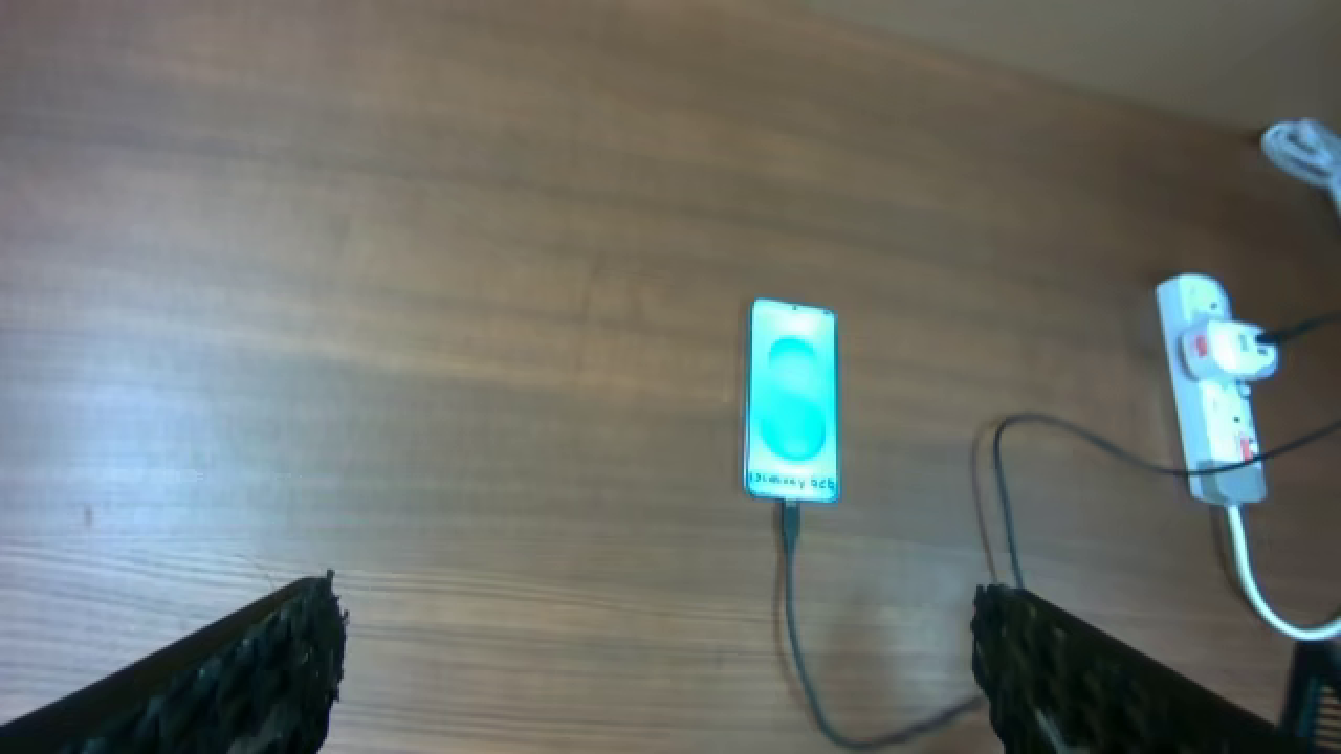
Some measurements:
1. Scanning this image left to right, as in English, would you reach the socket before or after the centre?
after
2. Which one, the socket or the phone, is not the rightmost of the two?
the phone
